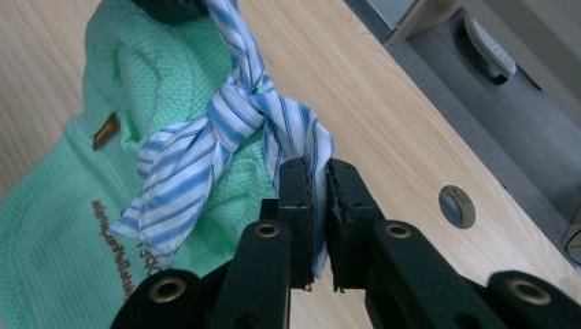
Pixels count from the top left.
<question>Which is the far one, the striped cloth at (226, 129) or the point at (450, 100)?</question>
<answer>the point at (450, 100)</answer>
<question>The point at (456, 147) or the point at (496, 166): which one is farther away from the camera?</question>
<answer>the point at (496, 166)</answer>
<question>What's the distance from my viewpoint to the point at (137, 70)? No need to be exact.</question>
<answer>138 mm</answer>
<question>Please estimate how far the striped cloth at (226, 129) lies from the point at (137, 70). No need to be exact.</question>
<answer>69 mm</answer>
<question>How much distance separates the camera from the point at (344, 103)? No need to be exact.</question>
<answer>331 mm</answer>
